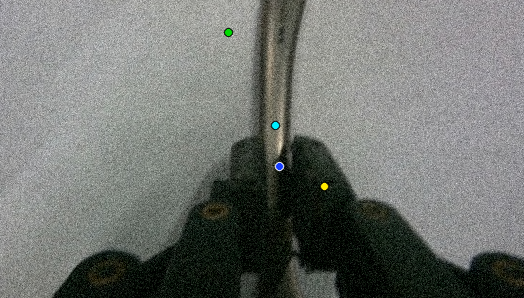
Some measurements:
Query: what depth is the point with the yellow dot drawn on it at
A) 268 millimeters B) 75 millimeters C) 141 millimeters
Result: B
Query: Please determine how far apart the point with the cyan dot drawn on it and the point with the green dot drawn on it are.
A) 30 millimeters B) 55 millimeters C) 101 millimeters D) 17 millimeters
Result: B
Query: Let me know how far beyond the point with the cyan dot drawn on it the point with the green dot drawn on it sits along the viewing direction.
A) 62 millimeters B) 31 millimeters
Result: B
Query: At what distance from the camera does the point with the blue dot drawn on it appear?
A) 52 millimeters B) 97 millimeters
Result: B
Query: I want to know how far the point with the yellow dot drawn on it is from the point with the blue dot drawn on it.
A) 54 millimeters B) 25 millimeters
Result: B
